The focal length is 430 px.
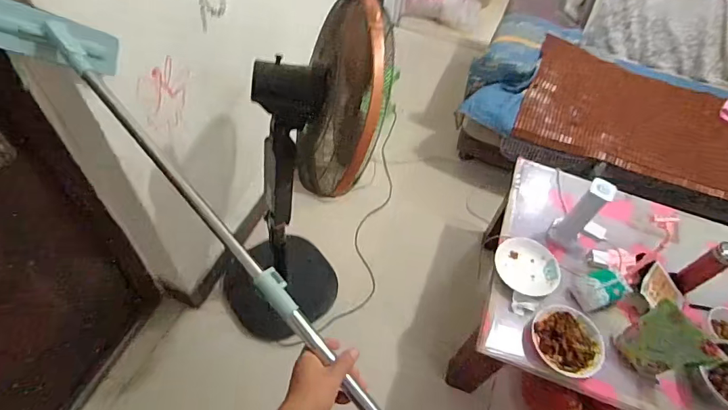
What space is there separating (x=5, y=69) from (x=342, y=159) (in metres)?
0.733

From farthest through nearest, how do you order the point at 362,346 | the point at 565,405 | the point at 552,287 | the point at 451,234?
the point at 362,346, the point at 451,234, the point at 565,405, the point at 552,287

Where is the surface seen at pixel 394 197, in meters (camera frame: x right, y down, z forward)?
(0.160, -0.037, 2.256)

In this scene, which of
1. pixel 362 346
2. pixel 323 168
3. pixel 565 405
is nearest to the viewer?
pixel 323 168

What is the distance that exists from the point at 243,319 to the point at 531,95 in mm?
1612

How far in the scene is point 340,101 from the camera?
3.494 feet

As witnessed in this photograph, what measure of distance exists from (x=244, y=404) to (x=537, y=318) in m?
1.090

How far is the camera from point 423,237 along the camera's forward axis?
90.59 inches

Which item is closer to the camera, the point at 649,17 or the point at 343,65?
the point at 343,65

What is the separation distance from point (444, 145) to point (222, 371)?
1662 mm

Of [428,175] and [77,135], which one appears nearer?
[77,135]

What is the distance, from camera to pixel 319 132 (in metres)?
1.122

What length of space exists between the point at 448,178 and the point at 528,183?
2.256ft

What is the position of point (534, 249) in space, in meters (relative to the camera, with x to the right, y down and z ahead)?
(0.560, 0.145, 1.420)

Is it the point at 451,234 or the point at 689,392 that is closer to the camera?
the point at 689,392

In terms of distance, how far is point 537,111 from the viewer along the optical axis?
2.018 metres

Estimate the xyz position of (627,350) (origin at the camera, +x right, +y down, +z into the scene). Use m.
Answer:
(0.774, 0.428, 1.273)

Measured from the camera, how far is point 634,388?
1245 mm

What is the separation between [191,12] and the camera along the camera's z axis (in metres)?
1.135

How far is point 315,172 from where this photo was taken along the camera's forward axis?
1170mm

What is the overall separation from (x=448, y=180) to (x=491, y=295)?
103.9 centimetres

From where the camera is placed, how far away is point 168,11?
3.426 ft

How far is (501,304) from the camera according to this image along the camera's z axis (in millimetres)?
1311
